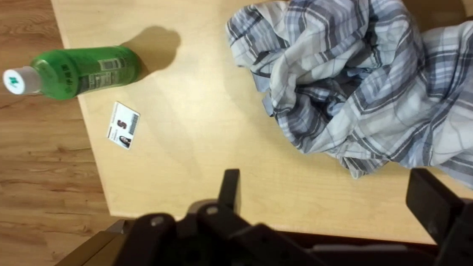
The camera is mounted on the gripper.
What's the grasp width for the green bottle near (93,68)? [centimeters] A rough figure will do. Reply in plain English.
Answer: The green bottle near (93,68) is roughly 7 centimeters across.
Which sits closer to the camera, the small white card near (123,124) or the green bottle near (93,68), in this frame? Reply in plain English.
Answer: Comparing the small white card near (123,124) and the green bottle near (93,68), the smaller distance from the camera belongs to the green bottle.
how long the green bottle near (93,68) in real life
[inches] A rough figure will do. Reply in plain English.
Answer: Tip to tip, the green bottle near (93,68) measures about 8 inches.
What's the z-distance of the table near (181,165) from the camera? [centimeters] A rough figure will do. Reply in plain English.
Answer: The z-distance from the camera to the table near (181,165) is 61 centimeters.
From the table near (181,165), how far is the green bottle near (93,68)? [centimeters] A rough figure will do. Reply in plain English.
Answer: Measured point to point, the table near (181,165) and the green bottle near (93,68) are 23 centimeters apart.
